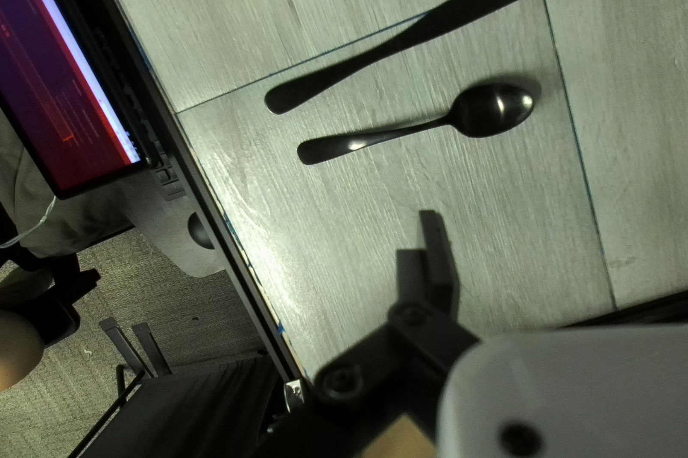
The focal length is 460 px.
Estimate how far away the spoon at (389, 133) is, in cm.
37.6
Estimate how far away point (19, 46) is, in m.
0.402
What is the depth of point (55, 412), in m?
1.718
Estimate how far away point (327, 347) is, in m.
0.461
